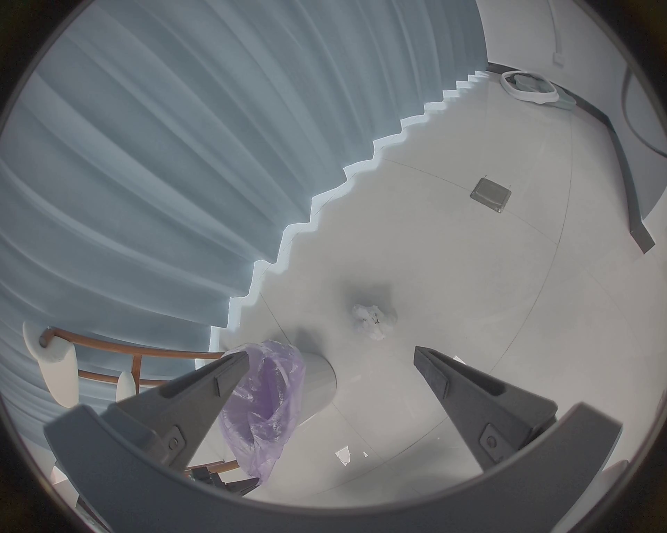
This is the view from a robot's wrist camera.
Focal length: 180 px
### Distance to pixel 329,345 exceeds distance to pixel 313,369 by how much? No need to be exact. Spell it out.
five inches

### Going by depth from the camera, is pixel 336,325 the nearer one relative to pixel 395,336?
no

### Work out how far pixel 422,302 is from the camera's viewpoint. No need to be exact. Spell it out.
eighteen inches

